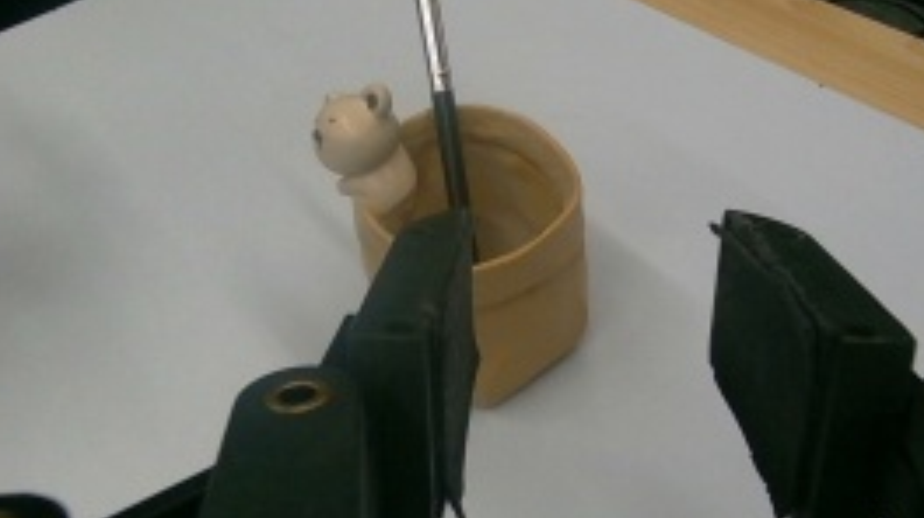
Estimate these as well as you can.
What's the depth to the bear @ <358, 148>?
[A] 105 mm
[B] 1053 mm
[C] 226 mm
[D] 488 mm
[C]
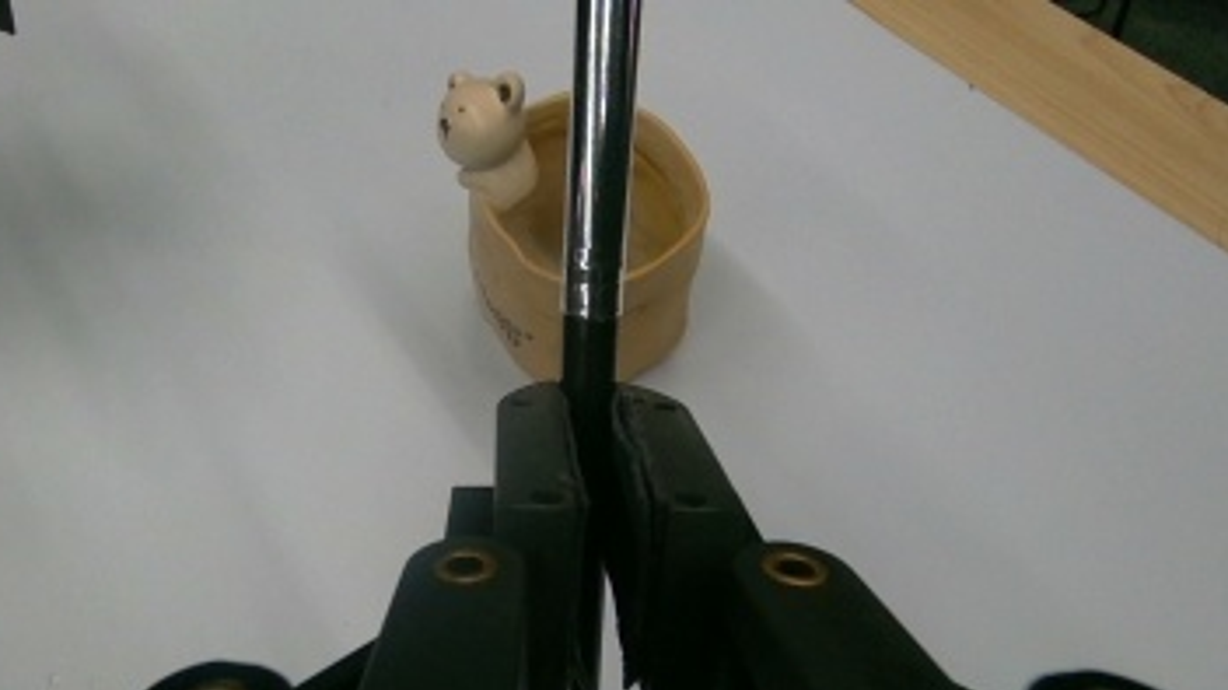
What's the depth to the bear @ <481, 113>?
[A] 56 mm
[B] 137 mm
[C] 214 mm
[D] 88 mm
[C]
